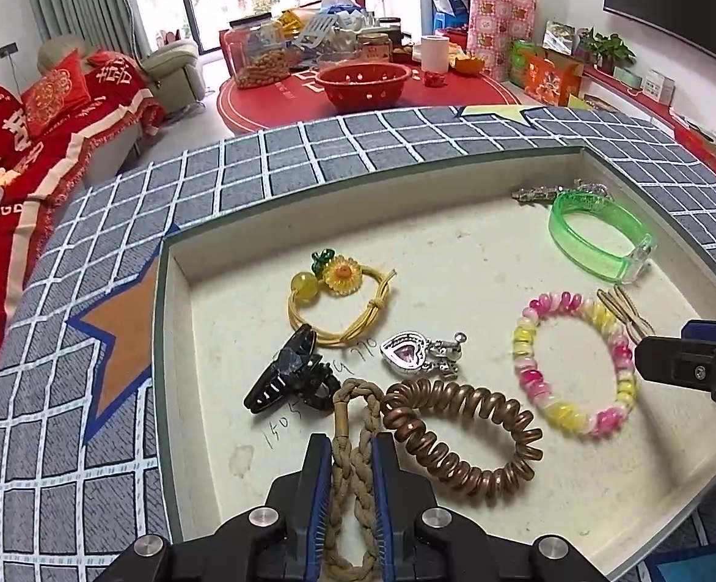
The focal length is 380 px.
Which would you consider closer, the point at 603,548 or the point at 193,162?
the point at 603,548

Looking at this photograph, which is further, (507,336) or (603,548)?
(507,336)

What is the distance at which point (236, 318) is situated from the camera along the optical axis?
18.2cm

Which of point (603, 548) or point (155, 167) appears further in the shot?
point (155, 167)

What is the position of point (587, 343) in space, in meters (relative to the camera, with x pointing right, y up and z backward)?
(0.109, -0.021, -0.154)

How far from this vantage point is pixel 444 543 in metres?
0.062

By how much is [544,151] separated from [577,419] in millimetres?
181

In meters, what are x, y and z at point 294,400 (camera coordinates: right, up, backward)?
(-0.026, -0.044, -0.147)

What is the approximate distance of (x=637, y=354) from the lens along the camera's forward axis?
129 millimetres

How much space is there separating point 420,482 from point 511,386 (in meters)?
0.075

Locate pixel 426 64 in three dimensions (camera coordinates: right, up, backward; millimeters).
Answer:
(178, 603, -855)

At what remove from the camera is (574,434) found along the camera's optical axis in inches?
4.96

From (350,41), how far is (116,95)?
124.5cm

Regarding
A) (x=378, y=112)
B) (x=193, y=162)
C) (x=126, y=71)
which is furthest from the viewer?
(x=126, y=71)

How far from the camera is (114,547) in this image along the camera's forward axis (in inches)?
4.20

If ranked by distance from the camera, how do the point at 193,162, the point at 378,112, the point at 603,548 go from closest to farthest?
1. the point at 603,548
2. the point at 193,162
3. the point at 378,112

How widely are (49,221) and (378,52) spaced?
0.989m

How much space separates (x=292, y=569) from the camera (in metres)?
0.057

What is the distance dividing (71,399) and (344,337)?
158 mm

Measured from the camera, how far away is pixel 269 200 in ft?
0.635

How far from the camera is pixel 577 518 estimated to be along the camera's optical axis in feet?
0.341

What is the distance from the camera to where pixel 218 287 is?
7.79 inches

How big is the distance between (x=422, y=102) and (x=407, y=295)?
644mm
